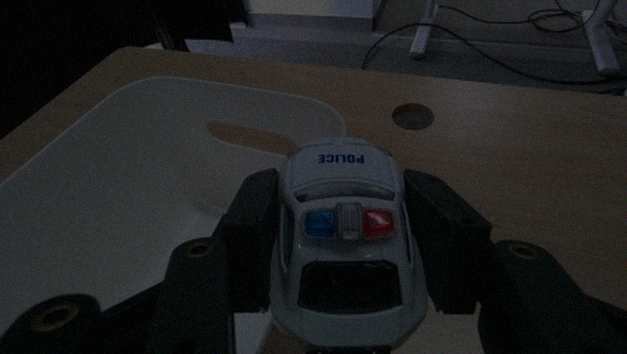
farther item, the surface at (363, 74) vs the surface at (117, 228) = surface at (363, 74)
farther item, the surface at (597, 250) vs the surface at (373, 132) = surface at (373, 132)
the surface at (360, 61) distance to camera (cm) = 156.1
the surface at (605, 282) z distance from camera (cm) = 25.2
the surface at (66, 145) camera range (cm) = 20.8
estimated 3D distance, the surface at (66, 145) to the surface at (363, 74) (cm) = 36.4
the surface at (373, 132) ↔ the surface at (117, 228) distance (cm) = 27.9
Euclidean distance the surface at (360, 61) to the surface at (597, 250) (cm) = 143.6
